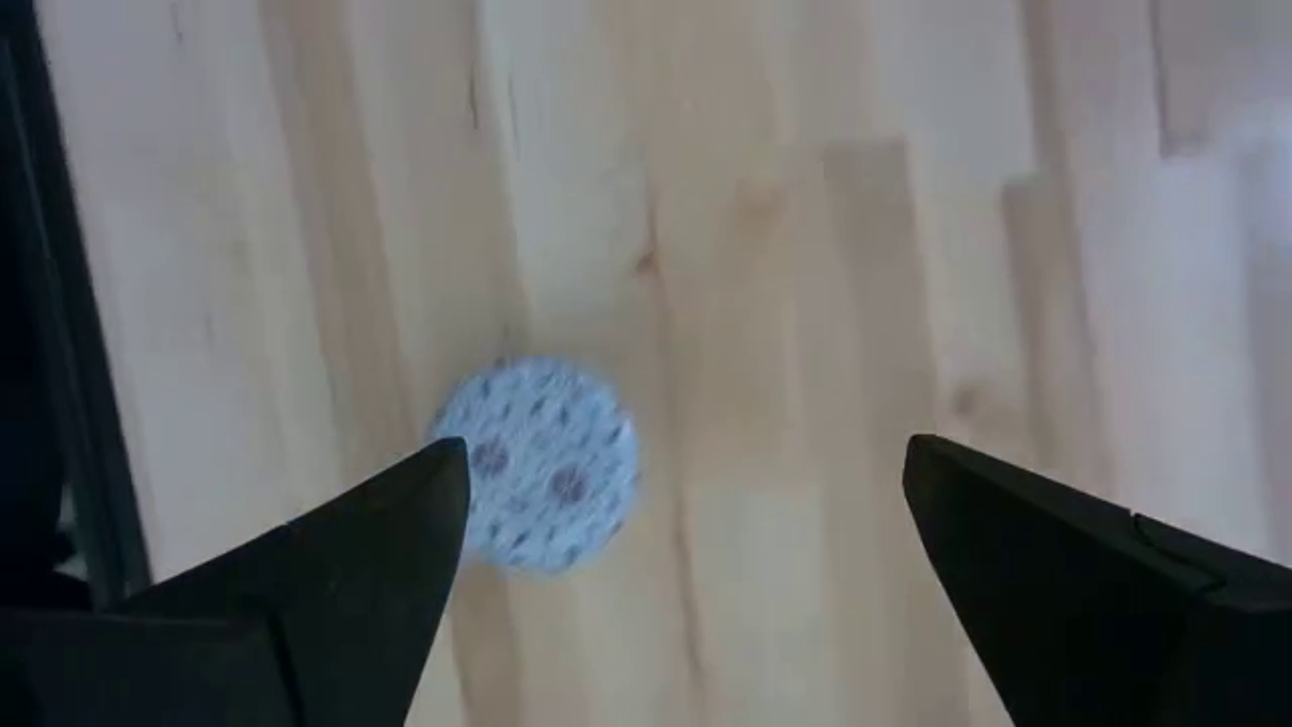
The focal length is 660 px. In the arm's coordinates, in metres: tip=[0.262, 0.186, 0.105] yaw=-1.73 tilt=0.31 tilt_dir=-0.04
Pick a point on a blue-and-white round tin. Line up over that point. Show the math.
Blue-and-white round tin: at (535, 465)
Spot straight below the gripper: (685, 394)
Offset right in the picture ~ -0.044 m
Offset up in the picture ~ -0.016 m
Picture right, in the arm's axes = (cos(yaw), sin(yaw)) = (cos(-1.73), sin(-1.73)) = (-0.159, -0.987)
Picture up, in the arm's axes = (-sin(yaw), cos(yaw)) = (0.987, -0.159)
Move = offset right * picture right + offset up * picture up = -0.044 * (-0.159, -0.987) + (-0.016) * (0.987, -0.159) = (-0.009, 0.046) m
Target = tip + move = (0.262, 0.186) + (-0.009, 0.046) = (0.253, 0.232) m
Length of the move = sqrt((-0.009)**2 + 0.046**2) = 0.047 m
Already lined up (within 0.02 m)? 0.047 >= 0.02, so no
